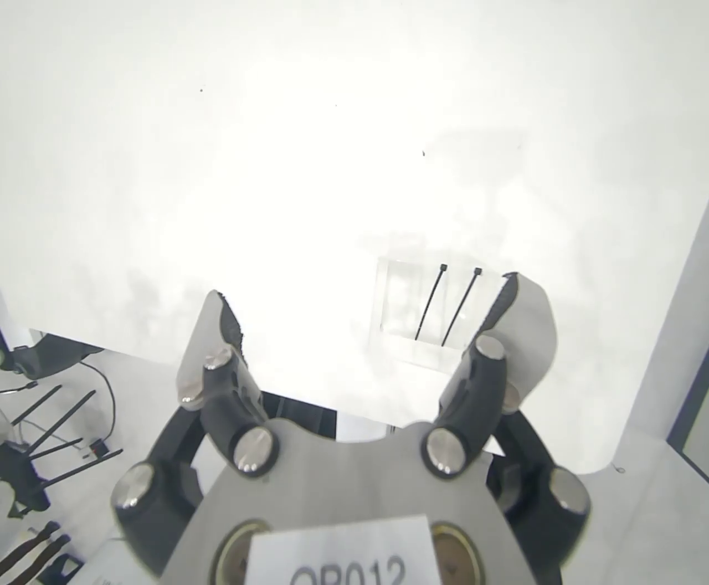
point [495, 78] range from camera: 19 cm
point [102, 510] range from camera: 264 cm
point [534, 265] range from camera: 21 cm
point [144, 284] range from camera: 36 cm
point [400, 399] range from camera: 29 cm
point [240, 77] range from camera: 24 cm
